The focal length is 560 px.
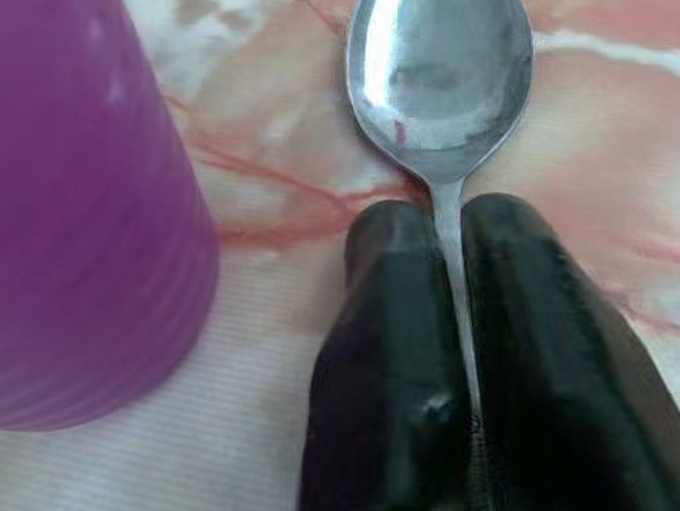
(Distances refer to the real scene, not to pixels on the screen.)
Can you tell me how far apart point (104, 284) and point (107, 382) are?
0.077ft

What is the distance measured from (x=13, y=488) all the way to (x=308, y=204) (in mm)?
67

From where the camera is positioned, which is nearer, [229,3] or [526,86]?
[526,86]

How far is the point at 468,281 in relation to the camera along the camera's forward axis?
100mm

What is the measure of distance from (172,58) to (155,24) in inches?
0.64

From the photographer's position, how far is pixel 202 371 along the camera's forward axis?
9.6 centimetres

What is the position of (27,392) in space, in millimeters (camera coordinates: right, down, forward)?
(-37, 16, 69)

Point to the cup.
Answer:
[43, 183]

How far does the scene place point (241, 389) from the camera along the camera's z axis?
0.304ft

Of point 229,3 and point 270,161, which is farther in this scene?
point 229,3

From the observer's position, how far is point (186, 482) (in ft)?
0.286

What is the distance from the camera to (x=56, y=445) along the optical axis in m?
0.094

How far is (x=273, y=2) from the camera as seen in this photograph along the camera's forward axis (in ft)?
0.461

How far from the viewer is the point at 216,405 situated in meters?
0.092

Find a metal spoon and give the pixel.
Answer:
[439, 58]

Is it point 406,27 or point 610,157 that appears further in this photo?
point 406,27

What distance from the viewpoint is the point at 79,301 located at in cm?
6.4

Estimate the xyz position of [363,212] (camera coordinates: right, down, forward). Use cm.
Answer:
(0.5, -0.8, 10.8)

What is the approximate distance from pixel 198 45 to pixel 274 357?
0.085 m
